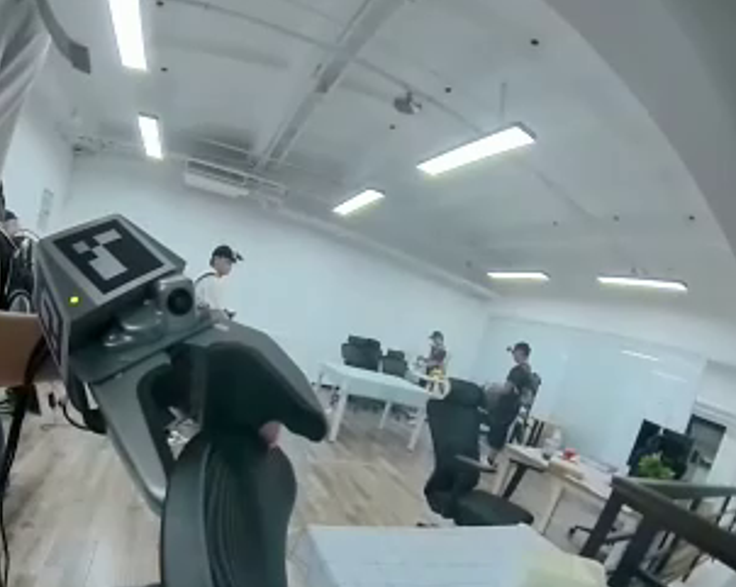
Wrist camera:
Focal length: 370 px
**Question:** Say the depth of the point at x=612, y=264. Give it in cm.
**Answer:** 531.7 cm

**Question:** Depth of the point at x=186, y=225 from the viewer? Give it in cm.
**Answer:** 514.1 cm

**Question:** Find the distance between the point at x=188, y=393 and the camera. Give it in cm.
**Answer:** 23.5 cm

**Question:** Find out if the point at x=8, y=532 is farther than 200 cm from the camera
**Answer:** No

